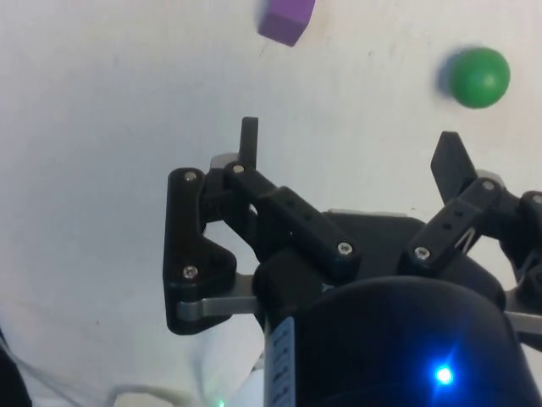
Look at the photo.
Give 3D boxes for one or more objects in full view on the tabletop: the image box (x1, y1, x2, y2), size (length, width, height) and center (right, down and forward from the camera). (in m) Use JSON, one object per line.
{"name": "green ball", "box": [449, 47, 510, 109], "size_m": [0.038, 0.033, 0.041], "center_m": [0.150, -0.096, 0.383]}

